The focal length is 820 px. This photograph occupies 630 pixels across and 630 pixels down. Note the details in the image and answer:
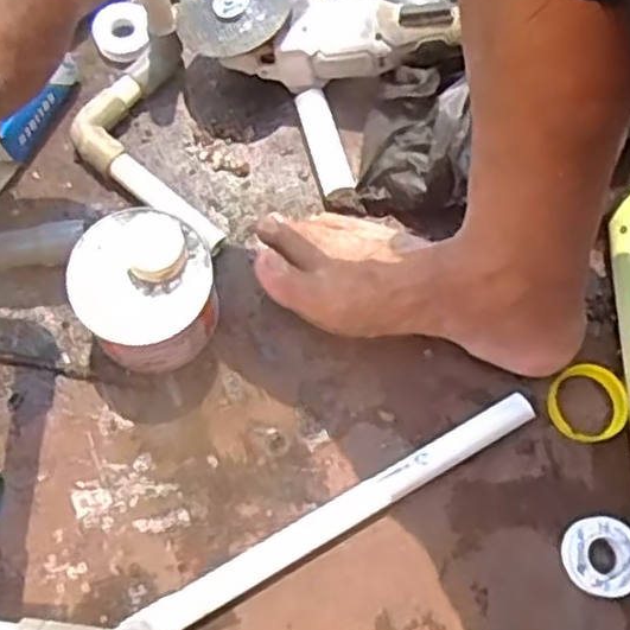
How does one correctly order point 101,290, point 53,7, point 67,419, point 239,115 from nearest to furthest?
1. point 53,7
2. point 101,290
3. point 67,419
4. point 239,115

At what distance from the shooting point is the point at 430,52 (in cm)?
64.9

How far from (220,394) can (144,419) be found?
0.060m

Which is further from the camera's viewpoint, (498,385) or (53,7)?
(498,385)

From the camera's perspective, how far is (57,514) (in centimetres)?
60.4

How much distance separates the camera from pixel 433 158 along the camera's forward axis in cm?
63.8

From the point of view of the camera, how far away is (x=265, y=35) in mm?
633

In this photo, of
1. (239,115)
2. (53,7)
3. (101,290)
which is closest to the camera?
(53,7)

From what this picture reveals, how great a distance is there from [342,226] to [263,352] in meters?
0.119

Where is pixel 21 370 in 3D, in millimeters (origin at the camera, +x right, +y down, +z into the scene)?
(-226, 41, 625)

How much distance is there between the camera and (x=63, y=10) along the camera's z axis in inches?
17.70

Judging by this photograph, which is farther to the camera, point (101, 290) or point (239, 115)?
point (239, 115)

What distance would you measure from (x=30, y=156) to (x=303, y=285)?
27.0 cm

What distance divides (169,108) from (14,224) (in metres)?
0.166

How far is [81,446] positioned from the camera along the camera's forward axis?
2.029 feet

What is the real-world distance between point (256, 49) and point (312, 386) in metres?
0.270

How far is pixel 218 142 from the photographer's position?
69.1 centimetres

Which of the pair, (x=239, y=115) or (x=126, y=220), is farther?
(x=239, y=115)

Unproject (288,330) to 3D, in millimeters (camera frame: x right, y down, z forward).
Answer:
(-23, 10, 659)

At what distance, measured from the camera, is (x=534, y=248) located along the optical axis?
1.755 feet

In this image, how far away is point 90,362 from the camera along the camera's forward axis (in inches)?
24.86

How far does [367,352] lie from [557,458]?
16.0 centimetres

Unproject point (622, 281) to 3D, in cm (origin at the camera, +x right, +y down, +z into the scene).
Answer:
(23.7, -2.9, 65.4)
